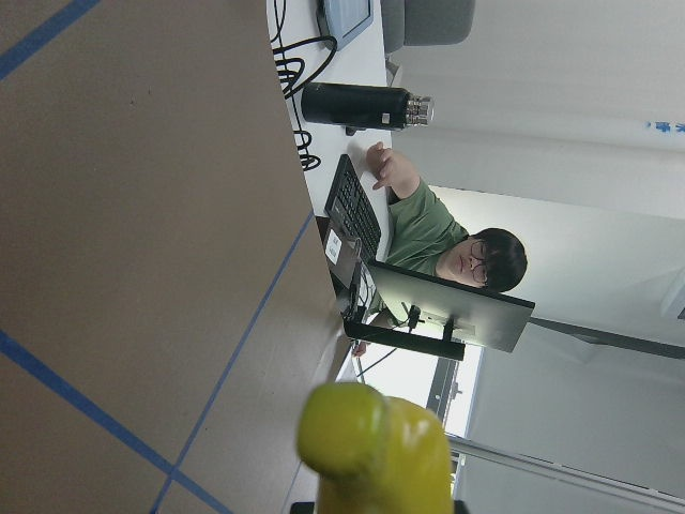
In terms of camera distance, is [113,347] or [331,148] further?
[331,148]

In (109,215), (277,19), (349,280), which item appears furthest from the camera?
(349,280)

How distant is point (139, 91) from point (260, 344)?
0.376m

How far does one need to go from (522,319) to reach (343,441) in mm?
918

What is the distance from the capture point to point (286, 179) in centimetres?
65.1

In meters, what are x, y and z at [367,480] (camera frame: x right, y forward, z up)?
(0.006, 0.114, -0.051)

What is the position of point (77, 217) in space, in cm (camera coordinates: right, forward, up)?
(-18.8, 35.2, 2.9)

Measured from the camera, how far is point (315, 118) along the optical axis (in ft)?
2.904

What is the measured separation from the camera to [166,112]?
16.44 inches

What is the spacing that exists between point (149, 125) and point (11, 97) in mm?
118

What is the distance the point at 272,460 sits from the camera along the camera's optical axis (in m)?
0.778

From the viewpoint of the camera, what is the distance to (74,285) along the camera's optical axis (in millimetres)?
360

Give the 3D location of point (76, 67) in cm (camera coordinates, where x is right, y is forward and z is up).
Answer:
(-17.7, 32.9, 12.7)

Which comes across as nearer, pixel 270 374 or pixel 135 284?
pixel 135 284

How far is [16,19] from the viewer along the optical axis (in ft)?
0.936

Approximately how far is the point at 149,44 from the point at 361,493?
382 millimetres

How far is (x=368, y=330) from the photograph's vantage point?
1.159 metres

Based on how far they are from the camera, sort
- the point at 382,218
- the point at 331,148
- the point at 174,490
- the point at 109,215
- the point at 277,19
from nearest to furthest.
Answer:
the point at 109,215 < the point at 174,490 < the point at 277,19 < the point at 331,148 < the point at 382,218

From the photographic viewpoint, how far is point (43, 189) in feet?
1.058

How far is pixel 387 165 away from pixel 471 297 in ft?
1.547

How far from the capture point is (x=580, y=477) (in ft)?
4.087

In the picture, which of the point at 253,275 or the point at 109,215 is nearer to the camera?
the point at 109,215

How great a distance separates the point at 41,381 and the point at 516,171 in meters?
2.265
